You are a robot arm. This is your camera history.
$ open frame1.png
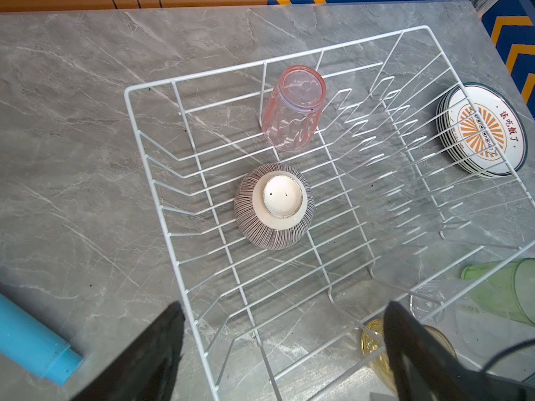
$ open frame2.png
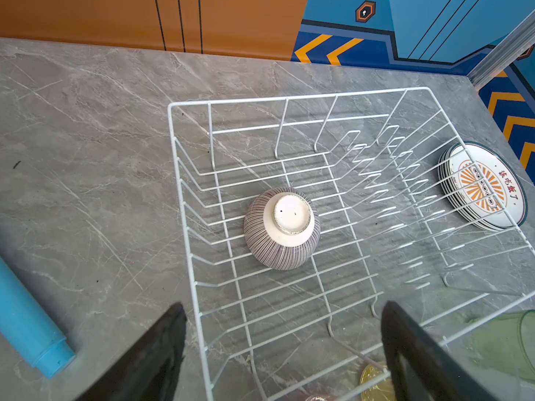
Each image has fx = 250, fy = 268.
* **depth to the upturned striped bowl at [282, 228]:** 30.5 centimeters.
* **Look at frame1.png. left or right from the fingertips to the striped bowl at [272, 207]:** Left.
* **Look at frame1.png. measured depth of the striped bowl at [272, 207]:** 29.3 centimeters.
